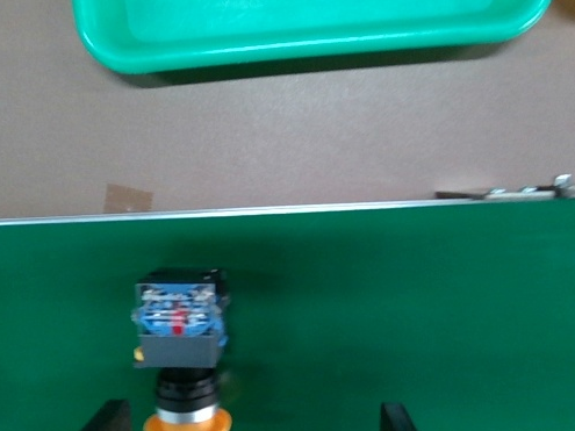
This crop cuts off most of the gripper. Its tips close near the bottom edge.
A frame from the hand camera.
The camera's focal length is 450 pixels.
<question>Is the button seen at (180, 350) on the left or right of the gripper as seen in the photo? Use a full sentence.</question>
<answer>Aligning the TCP with the button seen at (180, 350) requires a shift to the left.</answer>
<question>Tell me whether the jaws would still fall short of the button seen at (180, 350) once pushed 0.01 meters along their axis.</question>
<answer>Yes.</answer>
